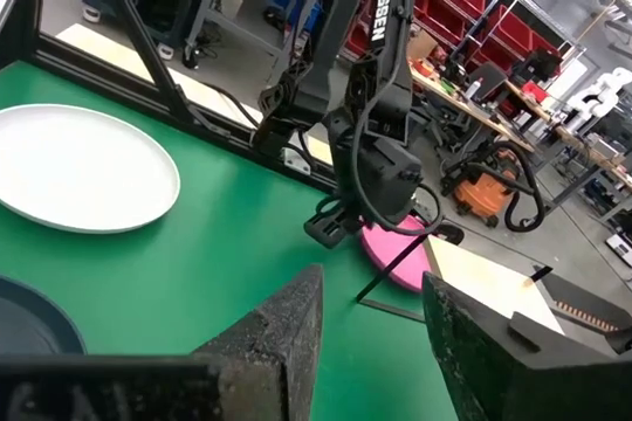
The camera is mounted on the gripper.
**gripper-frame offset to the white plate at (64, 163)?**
Left 30.2 cm, down 3.8 cm, forward 30.7 cm.

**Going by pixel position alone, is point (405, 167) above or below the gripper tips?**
Above.

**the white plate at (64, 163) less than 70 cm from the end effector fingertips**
Yes.

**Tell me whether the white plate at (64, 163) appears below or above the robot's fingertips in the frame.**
Above.

